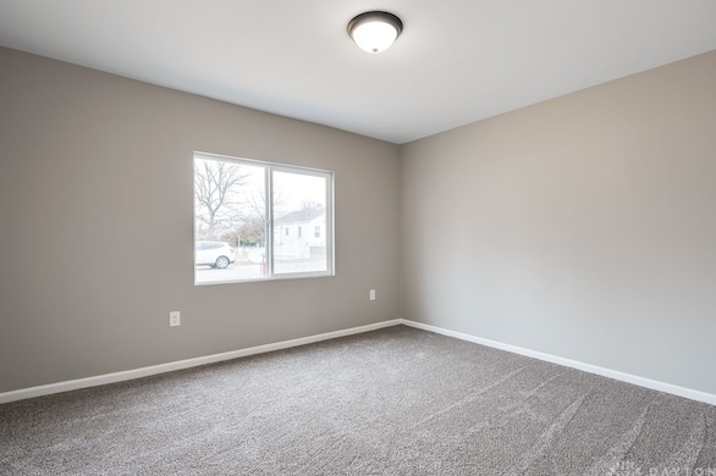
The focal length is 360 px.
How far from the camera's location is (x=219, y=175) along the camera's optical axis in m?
3.44

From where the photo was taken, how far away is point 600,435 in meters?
2.11

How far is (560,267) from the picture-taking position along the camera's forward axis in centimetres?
333

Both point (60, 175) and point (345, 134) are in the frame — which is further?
point (345, 134)

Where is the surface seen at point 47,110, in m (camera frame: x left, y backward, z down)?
(2.26, -2.57, -0.93)

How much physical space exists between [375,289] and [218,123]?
2.65 metres

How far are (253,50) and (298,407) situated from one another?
2482 mm

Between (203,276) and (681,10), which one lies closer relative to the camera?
(681,10)

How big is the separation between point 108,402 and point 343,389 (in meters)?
1.64

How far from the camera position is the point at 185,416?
2302 millimetres

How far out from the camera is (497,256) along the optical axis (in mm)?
3812

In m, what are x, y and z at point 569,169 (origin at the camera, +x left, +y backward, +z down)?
(-1.90, -3.26, -0.62)

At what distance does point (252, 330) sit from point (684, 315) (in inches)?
140

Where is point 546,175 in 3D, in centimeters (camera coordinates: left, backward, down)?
(-178, -342, -59)

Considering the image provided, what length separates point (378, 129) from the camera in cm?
429

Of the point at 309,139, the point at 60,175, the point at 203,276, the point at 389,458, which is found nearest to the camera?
the point at 389,458

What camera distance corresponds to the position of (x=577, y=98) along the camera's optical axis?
125 inches

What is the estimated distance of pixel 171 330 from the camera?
3099 millimetres

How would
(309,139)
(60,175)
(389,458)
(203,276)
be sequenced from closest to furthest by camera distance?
(389,458)
(60,175)
(203,276)
(309,139)

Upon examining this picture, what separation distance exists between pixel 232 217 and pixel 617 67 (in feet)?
11.4

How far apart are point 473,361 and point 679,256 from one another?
177cm

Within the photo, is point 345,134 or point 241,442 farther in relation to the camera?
point 345,134

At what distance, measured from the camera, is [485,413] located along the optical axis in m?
2.37
